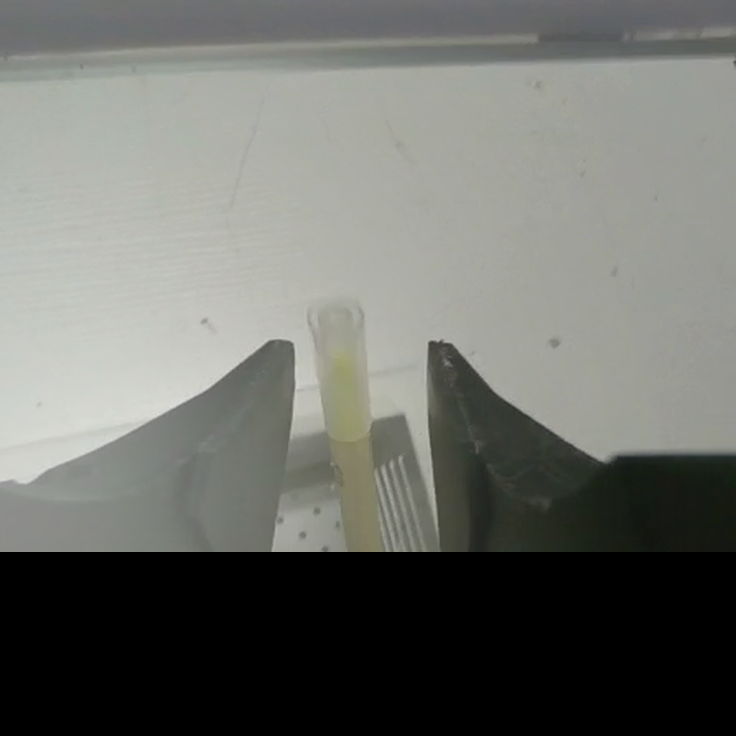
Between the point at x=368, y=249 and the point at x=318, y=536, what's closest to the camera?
the point at x=318, y=536
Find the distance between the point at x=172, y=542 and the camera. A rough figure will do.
7cm
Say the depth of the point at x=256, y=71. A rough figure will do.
43cm
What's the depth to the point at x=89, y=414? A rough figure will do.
32cm
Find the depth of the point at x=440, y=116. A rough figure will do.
45cm
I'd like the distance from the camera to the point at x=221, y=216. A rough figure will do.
38cm
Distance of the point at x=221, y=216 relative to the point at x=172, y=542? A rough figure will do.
33cm
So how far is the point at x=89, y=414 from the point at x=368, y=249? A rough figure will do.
18cm
